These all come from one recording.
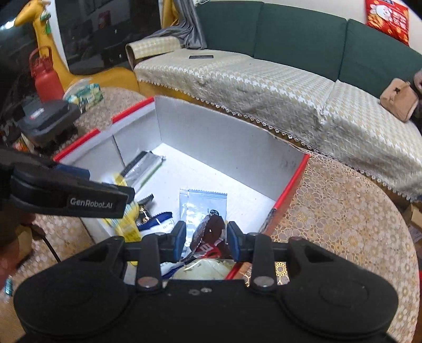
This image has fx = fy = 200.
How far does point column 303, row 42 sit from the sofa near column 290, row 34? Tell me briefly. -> Around 11.2 centimeters.
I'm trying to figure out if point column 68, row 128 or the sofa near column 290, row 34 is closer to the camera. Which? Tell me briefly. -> Point column 68, row 128.
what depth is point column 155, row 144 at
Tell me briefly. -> It's 38.5 centimeters away.
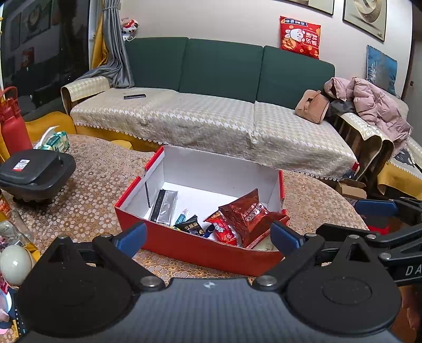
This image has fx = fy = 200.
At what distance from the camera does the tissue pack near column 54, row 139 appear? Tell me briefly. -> Estimated at 51.0 centimeters.
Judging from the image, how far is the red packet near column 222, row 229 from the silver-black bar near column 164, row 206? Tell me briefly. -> Somewhere around 14.4 centimeters.
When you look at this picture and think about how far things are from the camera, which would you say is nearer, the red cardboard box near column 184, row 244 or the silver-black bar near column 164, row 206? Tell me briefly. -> I'd say the red cardboard box.
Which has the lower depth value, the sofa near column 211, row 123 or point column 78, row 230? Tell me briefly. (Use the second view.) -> Point column 78, row 230.
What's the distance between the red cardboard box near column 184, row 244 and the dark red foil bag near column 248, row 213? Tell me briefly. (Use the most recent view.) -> Somewhere around 10.9 centimeters.
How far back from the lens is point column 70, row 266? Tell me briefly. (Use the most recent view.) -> Depth: 5.7 centimeters.
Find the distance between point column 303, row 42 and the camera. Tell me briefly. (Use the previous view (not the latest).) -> Depth: 94.5 centimeters.
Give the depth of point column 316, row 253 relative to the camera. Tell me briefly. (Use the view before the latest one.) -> Around 7.4 centimeters.
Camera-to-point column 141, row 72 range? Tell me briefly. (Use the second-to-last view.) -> 119.1 centimeters from the camera.
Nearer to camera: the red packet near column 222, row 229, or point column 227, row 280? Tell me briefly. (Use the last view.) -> Point column 227, row 280.
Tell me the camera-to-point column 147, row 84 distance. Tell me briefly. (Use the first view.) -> Its depth is about 122.9 centimeters.
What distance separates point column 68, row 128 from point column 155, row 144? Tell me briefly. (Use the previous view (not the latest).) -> About 31.0 centimeters.
